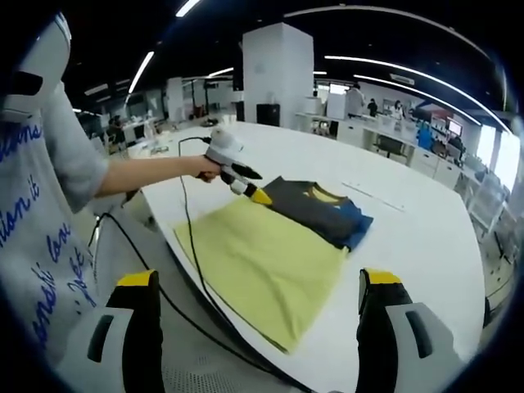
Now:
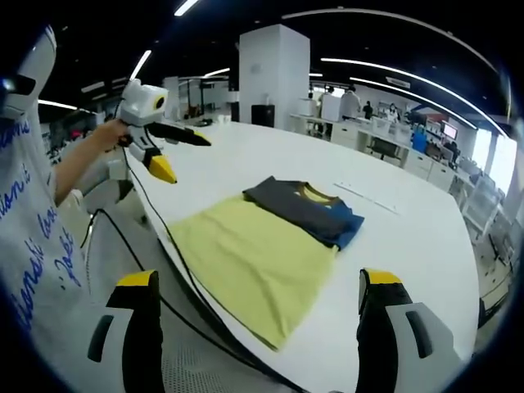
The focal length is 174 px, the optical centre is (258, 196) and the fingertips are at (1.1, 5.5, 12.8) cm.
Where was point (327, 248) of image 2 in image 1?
[337, 249]
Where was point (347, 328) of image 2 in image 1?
[351, 329]
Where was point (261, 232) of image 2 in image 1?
[271, 234]
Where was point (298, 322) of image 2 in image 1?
[309, 324]
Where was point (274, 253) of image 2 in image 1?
[284, 255]
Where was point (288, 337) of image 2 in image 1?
[298, 339]
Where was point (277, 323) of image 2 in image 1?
[288, 326]
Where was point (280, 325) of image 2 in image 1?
[291, 327]
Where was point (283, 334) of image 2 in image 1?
[294, 336]
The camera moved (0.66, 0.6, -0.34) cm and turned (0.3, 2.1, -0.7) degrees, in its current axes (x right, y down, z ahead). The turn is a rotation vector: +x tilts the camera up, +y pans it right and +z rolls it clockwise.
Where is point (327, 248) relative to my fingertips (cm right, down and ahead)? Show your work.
Same point in image 1: (337, 249)
Lens distortion: too large to triangulate
Depth ≈ 34.8 cm
Right of the camera ≈ 15.2 cm
Down from the camera ≈ 11.4 cm
From the fingertips = (right, down, depth) - fingertips = (15.2, 11.4, 34.8) - (1.1, 5.5, 12.8) = (14.1, 5.9, 22.0) cm
Between the fingers? no
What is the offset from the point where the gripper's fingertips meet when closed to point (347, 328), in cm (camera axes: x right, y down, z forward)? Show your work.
Same point in image 1: (351, 329)
Lens distortion: too large to triangulate
Depth ≈ 19.4 cm
Right of the camera ≈ 14.5 cm
Down from the camera ≈ 21.6 cm
From the fingertips = (right, down, depth) - fingertips = (14.5, 21.6, 19.4) - (1.1, 5.5, 12.8) = (13.4, 16.1, 6.6) cm
Between the fingers? no
